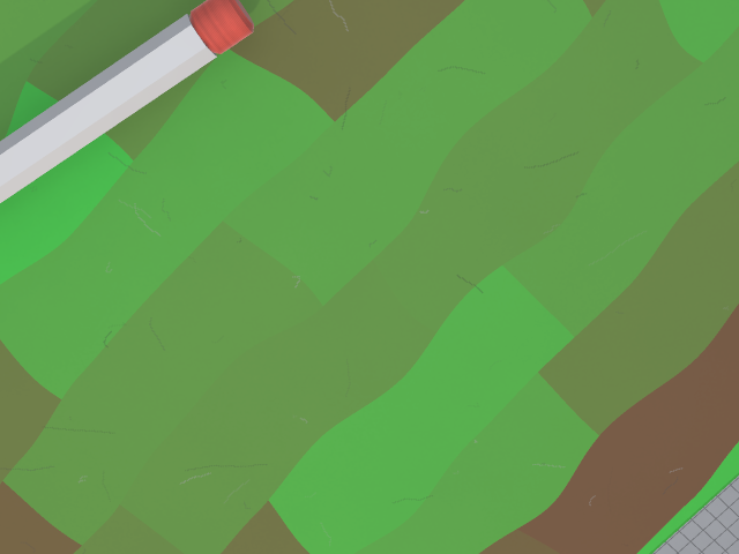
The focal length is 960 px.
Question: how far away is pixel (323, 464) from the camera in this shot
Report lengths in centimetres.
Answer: 23.2 cm.

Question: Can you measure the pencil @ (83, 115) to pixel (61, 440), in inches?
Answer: 3.1 in.

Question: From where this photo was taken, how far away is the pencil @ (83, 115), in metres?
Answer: 0.200 m.

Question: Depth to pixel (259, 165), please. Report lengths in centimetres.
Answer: 21.3 cm.

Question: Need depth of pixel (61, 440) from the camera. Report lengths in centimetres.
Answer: 22.9 cm.

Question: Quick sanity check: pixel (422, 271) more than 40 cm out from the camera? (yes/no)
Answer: No.

